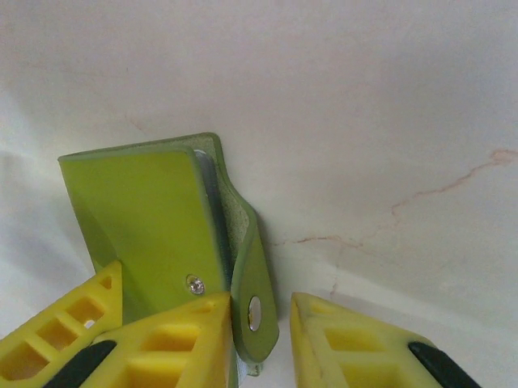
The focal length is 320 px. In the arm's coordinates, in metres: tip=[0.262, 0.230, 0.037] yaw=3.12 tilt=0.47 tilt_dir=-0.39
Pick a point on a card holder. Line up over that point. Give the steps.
Card holder: pixel (146, 218)
Where the gripper would land: (262, 307)
Offset right in the picture: about -0.051 m
Offset up in the picture: about 0.016 m
Picture right, in the arm's axes = (cos(yaw), sin(yaw)) = (cos(3.12), sin(3.12)) = (-1.000, 0.022)
Picture up, in the arm's axes = (-sin(yaw), cos(yaw)) = (-0.022, -1.000)
Move = offset right * picture right + offset up * picture up = -0.051 * (-1.000, 0.022) + 0.016 * (-0.022, -1.000) = (0.051, -0.017) m
New position = tip + move = (0.262, 0.230) + (0.051, -0.017) = (0.313, 0.213) m
Distance to move = sqrt(0.051^2 + (-0.017)^2) = 0.054 m
Lined up already (within 0.02 m)? 0.054 >= 0.02, so no
